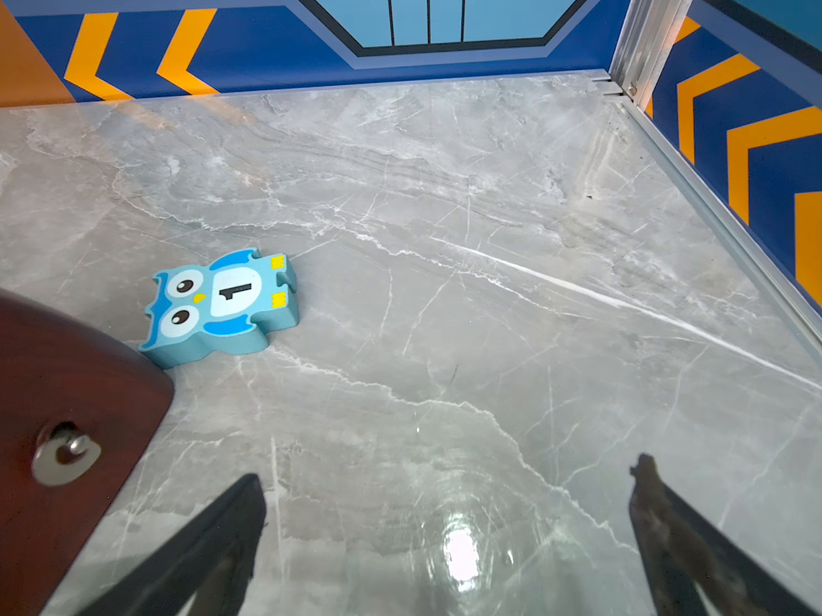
Aligning the TCP with the brown metronome located at column 16, row 418 requires a shift to the left.
Aligning the TCP with the blue owl block located at column 222, row 308 requires a shift to the left.
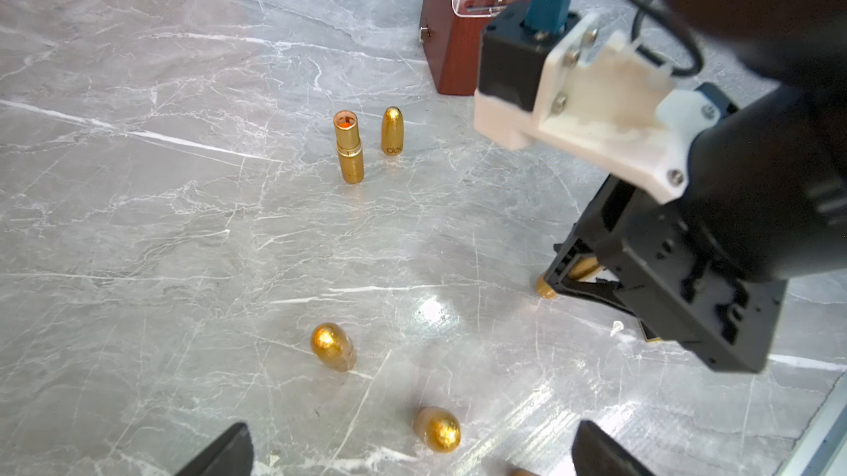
Aligning the TCP with the uncapped lipstick located at column 349, row 152 requires a shift to the left.
Aligning the TCP with the loose cap located at column 392, row 131 requires a shift to the left.
